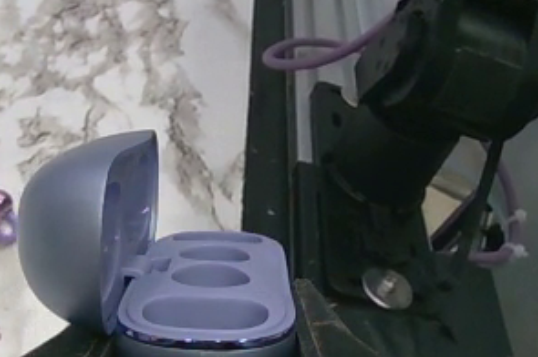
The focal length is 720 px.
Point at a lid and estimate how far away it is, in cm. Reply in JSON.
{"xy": [90, 201], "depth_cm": 9.7}
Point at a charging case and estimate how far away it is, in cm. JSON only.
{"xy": [196, 308], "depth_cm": 10.7}
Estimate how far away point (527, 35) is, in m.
0.343
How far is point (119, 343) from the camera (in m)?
0.103
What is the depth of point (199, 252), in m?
0.134
